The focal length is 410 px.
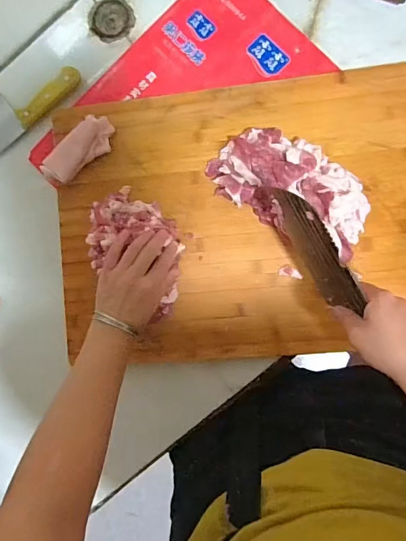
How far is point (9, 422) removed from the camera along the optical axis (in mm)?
649

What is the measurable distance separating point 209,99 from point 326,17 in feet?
0.675

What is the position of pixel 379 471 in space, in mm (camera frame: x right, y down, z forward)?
(166, 189, 398)

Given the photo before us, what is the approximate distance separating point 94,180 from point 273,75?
0.291m

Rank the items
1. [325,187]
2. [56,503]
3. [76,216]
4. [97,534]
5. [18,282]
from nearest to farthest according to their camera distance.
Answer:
1. [56,503]
2. [325,187]
3. [76,216]
4. [18,282]
5. [97,534]

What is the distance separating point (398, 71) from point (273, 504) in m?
0.530

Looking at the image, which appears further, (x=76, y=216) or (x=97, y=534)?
(x=97, y=534)

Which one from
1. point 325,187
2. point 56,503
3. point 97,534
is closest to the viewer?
point 56,503

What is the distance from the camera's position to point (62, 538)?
319 mm

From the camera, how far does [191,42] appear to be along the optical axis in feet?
1.918

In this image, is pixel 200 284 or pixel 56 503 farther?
pixel 200 284

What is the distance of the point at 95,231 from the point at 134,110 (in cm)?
18.0

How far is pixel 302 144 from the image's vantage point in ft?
1.732

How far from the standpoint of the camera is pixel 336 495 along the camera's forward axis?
0.377 metres

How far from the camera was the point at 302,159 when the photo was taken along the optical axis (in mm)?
516

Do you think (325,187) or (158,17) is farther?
(158,17)

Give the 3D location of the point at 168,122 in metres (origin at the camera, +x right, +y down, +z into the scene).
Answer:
(-0.048, -0.205, 0.562)

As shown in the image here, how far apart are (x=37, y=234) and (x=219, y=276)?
303mm

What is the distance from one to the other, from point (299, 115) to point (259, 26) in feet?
0.491

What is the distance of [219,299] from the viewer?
563mm

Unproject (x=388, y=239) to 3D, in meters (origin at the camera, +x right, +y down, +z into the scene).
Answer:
(0.241, -0.041, 0.538)

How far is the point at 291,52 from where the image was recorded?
1.860ft

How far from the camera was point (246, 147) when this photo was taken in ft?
1.747
